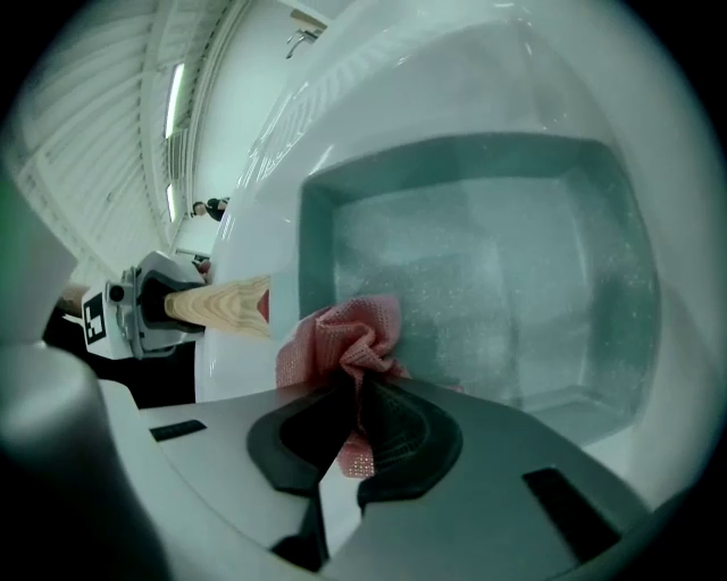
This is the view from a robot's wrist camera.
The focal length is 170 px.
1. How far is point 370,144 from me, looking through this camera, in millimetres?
112 mm.
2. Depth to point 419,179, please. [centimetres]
Roughly 10 cm.
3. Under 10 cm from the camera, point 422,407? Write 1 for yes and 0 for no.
1
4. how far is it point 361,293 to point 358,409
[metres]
approx 0.08 m
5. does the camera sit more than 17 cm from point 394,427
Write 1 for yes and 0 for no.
0
